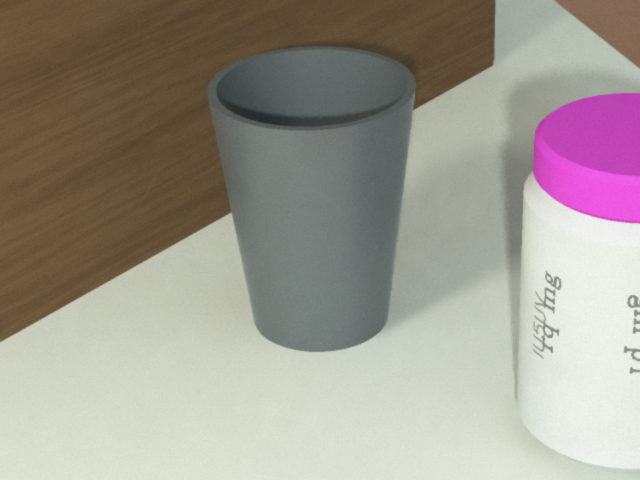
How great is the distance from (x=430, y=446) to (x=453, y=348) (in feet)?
0.190

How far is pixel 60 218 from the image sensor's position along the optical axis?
56.9 centimetres

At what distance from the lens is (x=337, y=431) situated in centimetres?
51.0

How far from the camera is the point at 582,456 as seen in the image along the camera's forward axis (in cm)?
48.1

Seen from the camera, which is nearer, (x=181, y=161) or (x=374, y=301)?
(x=374, y=301)

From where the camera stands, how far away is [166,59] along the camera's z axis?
1.929 feet

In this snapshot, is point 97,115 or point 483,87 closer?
point 97,115

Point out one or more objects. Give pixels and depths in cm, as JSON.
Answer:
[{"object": "cup", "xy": [315, 187], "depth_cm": 51.0}]

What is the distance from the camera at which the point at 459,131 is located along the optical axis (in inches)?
27.78

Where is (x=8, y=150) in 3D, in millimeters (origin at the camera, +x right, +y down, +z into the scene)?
(-108, -31, 540)

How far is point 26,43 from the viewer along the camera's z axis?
53.2cm

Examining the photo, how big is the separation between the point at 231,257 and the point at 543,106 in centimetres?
19.3

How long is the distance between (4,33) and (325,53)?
0.113 meters

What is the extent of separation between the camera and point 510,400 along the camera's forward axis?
0.521 m

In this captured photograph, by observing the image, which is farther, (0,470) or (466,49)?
(466,49)

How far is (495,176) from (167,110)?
0.499ft

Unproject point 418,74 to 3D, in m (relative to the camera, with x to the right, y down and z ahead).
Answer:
(0.046, -0.077, 0.722)

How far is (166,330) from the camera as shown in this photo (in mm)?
567
